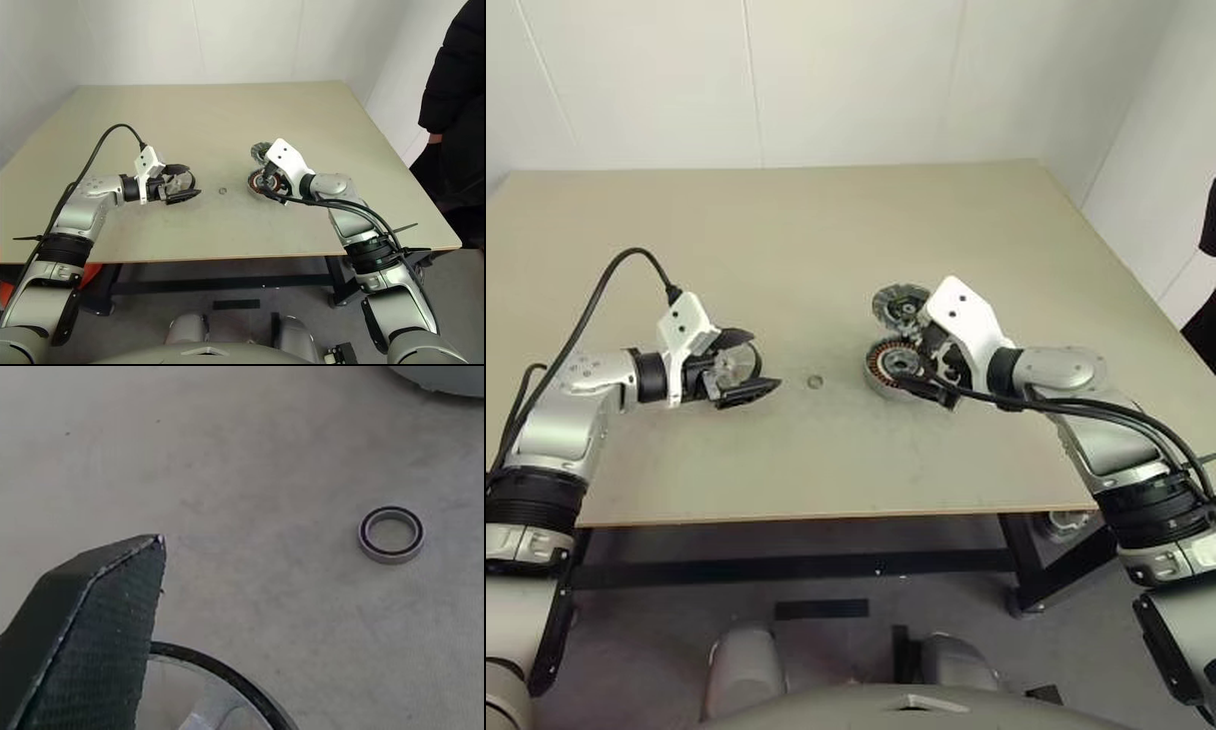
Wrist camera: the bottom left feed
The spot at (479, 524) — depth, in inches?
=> Approximately 6.5 in.
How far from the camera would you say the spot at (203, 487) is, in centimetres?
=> Approximately 18.9 cm.
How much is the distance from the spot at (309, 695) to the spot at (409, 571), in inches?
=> Approximately 1.7 in.
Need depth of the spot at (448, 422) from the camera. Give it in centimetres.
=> Approximately 19.0 cm.
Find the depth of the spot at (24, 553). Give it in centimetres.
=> Approximately 18.4 cm.
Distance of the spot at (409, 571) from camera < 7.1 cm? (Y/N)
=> N.
